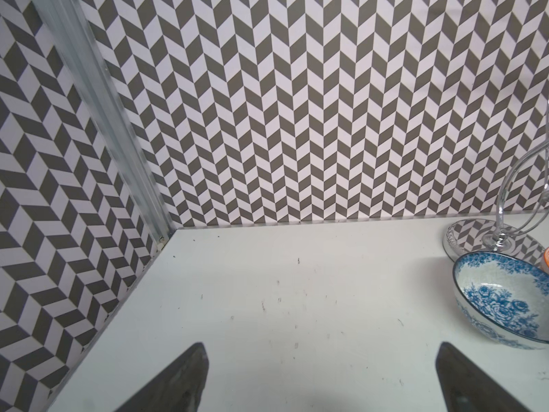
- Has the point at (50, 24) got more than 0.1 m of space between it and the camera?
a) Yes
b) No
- a) Yes
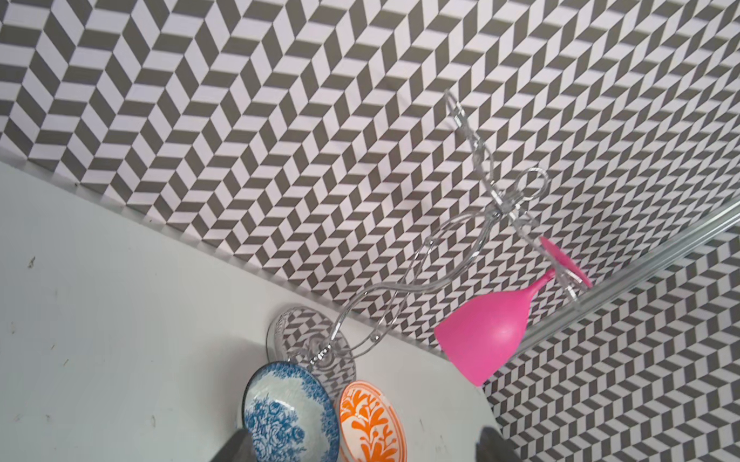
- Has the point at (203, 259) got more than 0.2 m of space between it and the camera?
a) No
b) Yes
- b) Yes
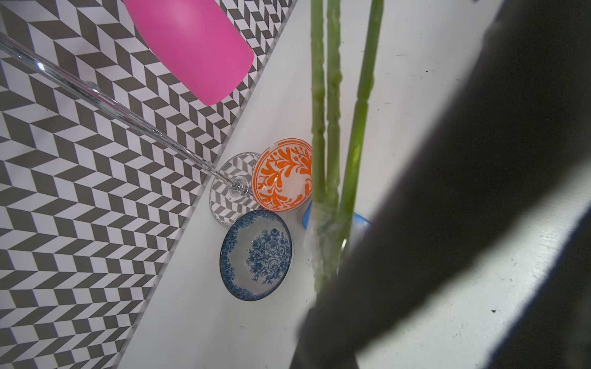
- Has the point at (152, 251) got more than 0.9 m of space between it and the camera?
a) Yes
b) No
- b) No
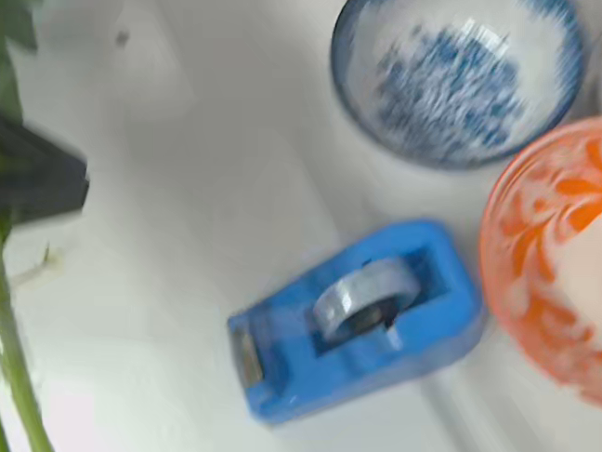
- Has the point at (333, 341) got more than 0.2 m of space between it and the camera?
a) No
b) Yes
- b) Yes
